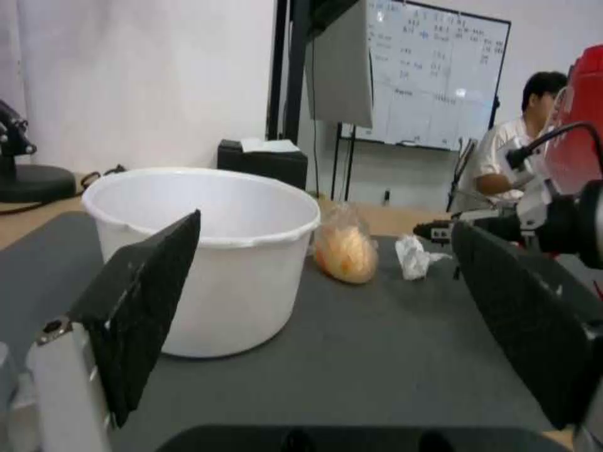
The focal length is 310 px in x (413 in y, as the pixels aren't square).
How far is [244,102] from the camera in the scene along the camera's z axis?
29.80 inches

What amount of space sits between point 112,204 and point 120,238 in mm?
90

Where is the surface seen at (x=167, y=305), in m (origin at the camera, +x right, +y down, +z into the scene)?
(-0.044, 0.020, 0.099)

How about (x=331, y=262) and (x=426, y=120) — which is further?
(x=426, y=120)

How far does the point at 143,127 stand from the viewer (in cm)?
72.7

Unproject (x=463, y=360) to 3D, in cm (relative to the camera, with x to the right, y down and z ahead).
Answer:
(16.9, 10.7, 31.7)

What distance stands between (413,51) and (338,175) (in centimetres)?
107.9

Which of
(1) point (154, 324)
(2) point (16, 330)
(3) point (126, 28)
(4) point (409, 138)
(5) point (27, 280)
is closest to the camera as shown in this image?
(1) point (154, 324)

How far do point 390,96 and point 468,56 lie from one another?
0.801 m

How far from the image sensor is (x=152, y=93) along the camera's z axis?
71.6cm

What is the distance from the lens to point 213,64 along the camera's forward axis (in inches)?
28.65

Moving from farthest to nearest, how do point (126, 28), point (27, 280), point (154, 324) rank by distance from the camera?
point (126, 28), point (27, 280), point (154, 324)

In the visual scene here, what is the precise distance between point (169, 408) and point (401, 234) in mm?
544

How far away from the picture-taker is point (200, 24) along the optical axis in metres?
0.706

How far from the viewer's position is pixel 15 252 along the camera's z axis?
0.370 meters

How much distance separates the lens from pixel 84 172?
2.370 ft

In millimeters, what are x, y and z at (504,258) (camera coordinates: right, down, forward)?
(62, 8, 94)

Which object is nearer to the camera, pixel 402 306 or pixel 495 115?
pixel 402 306

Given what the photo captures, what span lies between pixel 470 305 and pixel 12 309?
0.528 metres

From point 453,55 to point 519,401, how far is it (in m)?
3.112

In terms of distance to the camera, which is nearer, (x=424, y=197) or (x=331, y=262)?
(x=331, y=262)

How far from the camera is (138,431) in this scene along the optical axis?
0.668ft

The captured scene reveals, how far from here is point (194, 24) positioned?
70.4 cm
